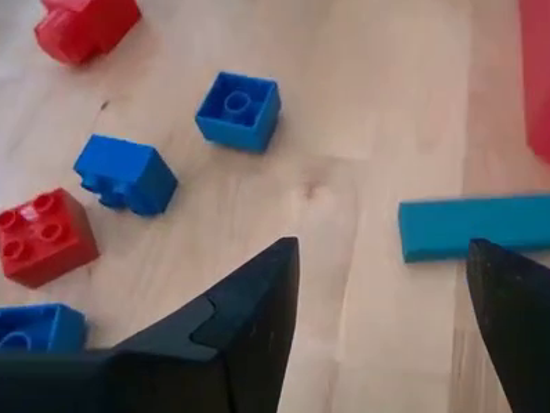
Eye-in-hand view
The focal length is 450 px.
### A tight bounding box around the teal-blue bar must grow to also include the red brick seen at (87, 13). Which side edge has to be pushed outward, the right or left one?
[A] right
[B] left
[B]

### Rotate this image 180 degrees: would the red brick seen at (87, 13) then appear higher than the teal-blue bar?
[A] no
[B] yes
[A]

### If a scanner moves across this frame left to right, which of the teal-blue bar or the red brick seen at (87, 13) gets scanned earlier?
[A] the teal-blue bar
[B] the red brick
[B]

